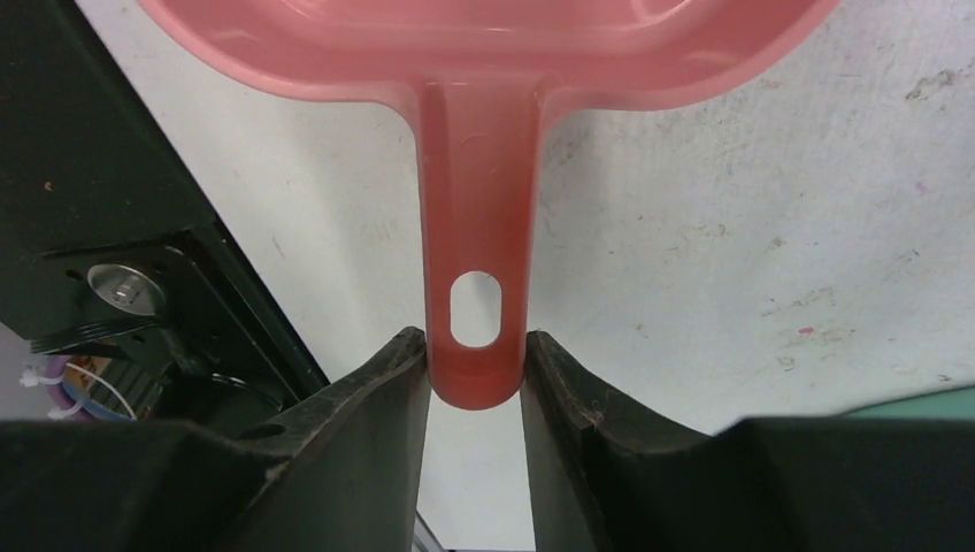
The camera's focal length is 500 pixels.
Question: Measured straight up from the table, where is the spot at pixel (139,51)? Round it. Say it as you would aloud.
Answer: Zero centimetres.

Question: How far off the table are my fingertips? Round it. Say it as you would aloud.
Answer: Four centimetres.

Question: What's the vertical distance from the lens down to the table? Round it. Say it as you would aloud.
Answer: Fourteen centimetres.

